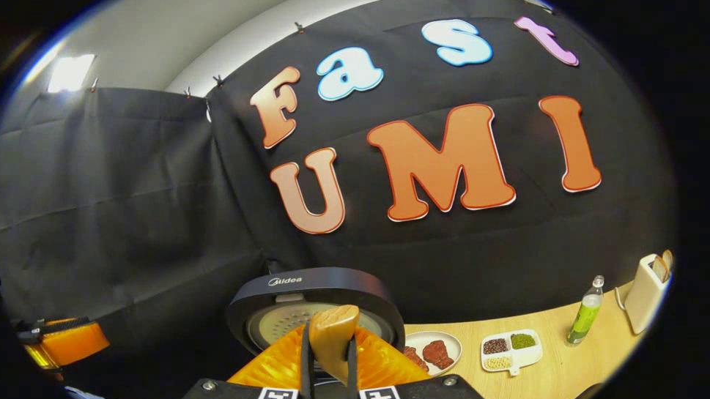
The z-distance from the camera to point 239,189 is 965 mm.
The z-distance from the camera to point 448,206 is 612 mm.
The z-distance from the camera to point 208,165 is 911 mm.
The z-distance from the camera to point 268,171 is 903 mm.
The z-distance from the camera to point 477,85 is 529 mm.
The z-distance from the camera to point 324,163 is 760 mm.
